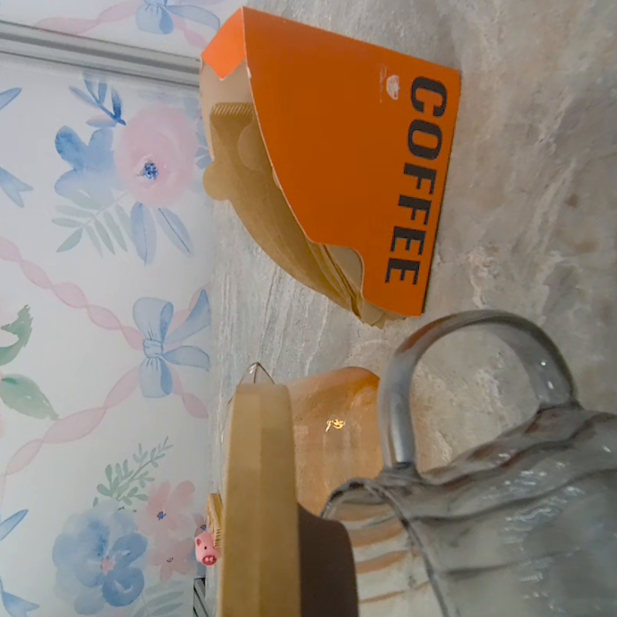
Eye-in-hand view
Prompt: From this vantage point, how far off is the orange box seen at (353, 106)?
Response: 22.7 centimetres

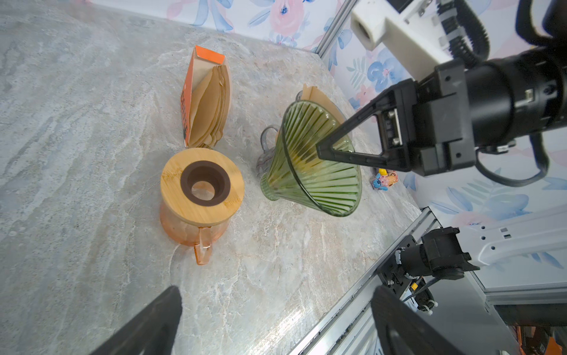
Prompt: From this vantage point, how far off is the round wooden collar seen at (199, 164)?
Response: 25.6 centimetres

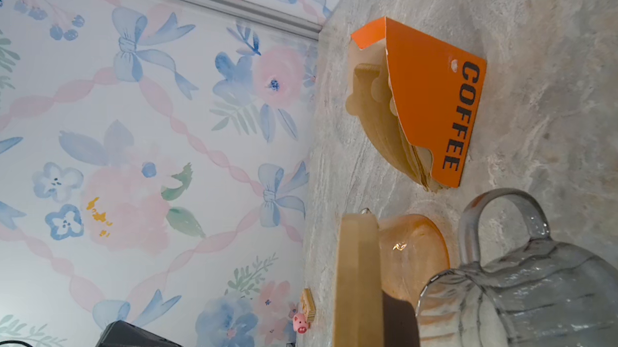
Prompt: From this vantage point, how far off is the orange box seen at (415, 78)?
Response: 26.2 centimetres

